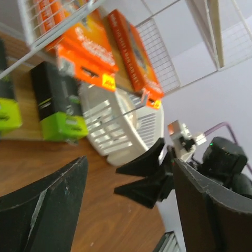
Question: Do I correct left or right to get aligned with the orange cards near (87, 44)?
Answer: Left

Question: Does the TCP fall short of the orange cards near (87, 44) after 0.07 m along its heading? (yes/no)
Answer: Yes

